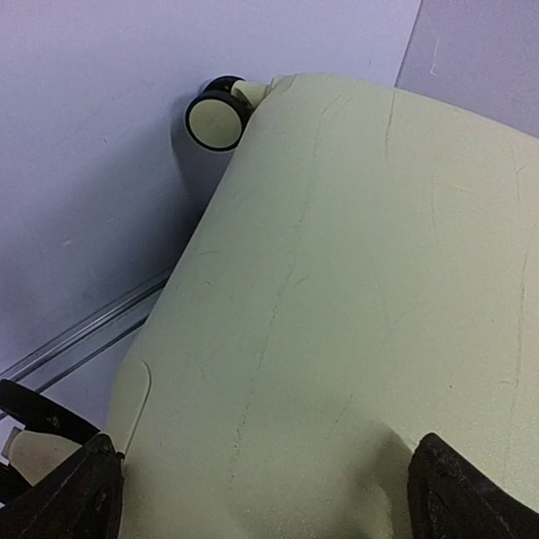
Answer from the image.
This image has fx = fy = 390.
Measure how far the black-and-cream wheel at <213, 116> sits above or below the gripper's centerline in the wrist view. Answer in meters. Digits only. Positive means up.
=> 0.07
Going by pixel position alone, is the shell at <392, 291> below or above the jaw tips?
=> above
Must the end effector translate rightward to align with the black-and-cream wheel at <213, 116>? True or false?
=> false
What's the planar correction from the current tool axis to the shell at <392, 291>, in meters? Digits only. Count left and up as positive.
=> (-0.05, 0.02)
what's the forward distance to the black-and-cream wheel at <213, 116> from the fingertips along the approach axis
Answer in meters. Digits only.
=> 0.25
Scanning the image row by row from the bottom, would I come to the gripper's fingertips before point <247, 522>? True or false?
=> false
